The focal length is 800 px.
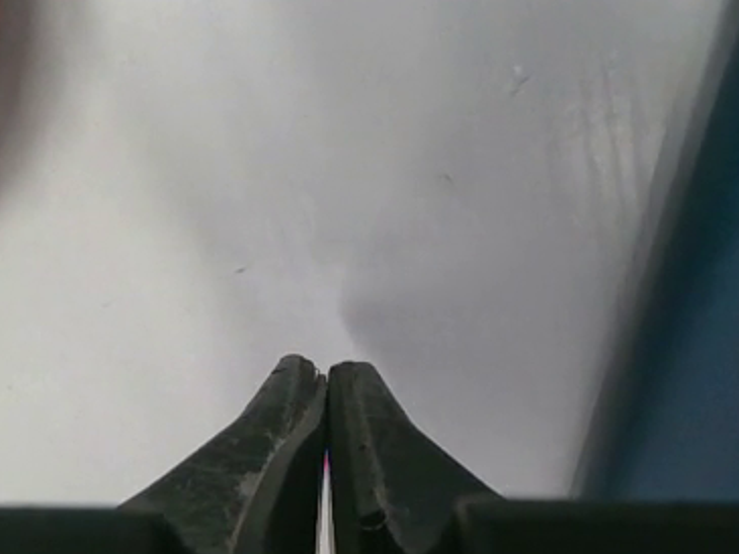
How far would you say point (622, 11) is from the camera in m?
0.13

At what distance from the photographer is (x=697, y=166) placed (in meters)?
0.14

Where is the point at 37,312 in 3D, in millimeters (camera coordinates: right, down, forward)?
(-74, 8, 175)

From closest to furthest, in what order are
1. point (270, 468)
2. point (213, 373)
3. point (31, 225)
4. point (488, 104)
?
point (270, 468) → point (488, 104) → point (31, 225) → point (213, 373)

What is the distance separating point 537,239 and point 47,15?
9.7 centimetres

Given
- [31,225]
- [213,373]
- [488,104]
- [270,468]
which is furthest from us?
[213,373]

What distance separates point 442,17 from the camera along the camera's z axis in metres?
0.13

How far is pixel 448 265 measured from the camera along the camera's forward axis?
0.519 ft

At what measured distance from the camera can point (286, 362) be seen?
0.455 feet

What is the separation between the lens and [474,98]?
13.7 centimetres

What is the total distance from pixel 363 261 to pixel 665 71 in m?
0.07

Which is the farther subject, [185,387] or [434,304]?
[185,387]

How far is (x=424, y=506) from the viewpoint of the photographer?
7.8 cm

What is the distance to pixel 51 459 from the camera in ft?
0.67

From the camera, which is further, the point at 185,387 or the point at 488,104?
the point at 185,387

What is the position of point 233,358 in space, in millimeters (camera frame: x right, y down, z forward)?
(-31, 18, 178)

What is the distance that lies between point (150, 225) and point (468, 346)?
0.07 m

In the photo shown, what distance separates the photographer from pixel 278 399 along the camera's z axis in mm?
115

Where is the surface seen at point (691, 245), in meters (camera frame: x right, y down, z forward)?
(0.056, -0.006, 0.141)

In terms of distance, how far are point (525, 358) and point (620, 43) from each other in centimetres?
6.9

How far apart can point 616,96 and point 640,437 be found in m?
0.07

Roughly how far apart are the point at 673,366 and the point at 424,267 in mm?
52

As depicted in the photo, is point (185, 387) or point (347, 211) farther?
point (185, 387)
